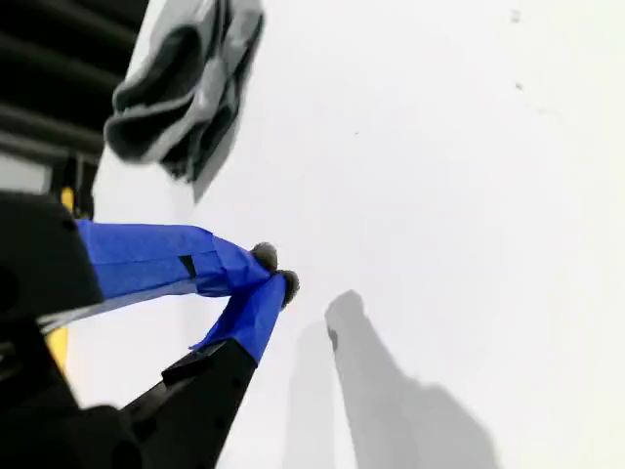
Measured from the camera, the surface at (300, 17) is 21 centimeters away.
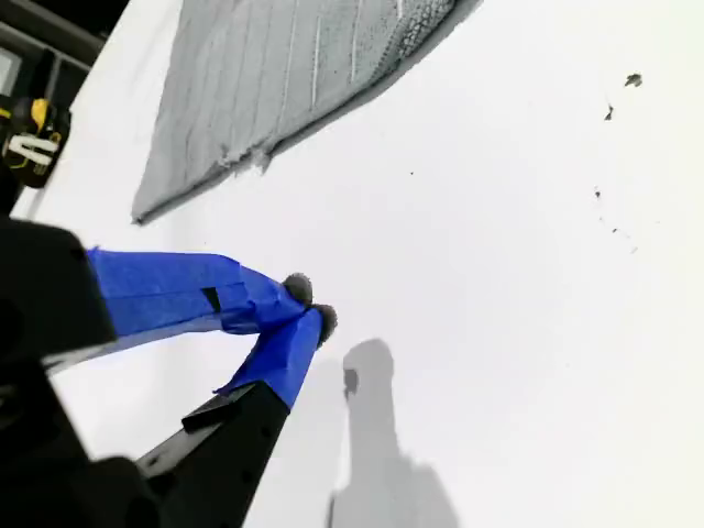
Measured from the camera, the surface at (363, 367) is 16 centimeters away.
